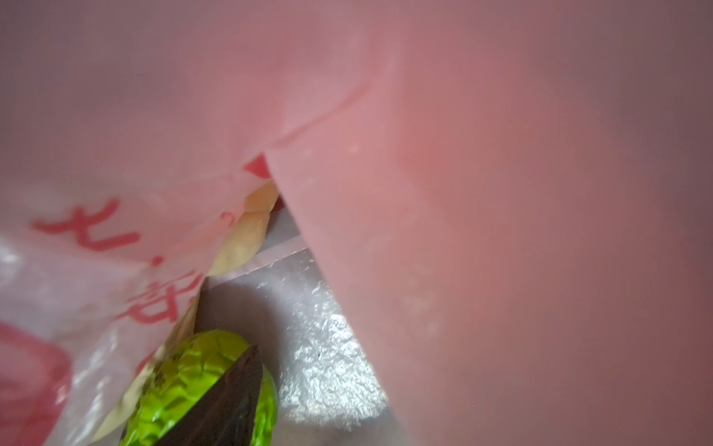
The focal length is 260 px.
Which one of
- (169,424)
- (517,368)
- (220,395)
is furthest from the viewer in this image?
(517,368)

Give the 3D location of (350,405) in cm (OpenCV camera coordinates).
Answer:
(-0.3, 10.3, 16.3)

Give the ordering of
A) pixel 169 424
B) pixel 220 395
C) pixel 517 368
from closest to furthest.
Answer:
pixel 220 395 < pixel 169 424 < pixel 517 368

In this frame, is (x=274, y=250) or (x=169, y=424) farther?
(x=274, y=250)

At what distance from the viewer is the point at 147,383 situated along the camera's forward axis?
13.7cm

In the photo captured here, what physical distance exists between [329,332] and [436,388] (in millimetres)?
69

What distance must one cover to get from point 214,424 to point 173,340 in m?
0.115

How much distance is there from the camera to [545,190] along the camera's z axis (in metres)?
0.154

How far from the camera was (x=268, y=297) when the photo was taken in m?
0.174

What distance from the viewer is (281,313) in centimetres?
17.3

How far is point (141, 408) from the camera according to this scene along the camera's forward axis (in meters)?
0.129

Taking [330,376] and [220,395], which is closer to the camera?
[220,395]

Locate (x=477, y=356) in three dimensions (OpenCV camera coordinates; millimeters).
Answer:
(69, 71, 152)

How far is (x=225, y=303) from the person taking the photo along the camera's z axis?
0.179m

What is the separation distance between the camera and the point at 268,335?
0.567 feet

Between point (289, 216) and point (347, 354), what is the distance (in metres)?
0.090

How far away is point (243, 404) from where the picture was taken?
83 millimetres

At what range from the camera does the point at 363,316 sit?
0.164 m

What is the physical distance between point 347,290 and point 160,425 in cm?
10.6

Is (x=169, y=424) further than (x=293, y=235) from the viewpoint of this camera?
No

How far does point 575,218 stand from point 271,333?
7.70 inches

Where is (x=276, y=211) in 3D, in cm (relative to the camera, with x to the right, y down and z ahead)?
(-5.4, -0.7, 17.7)

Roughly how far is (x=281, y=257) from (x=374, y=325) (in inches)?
2.83
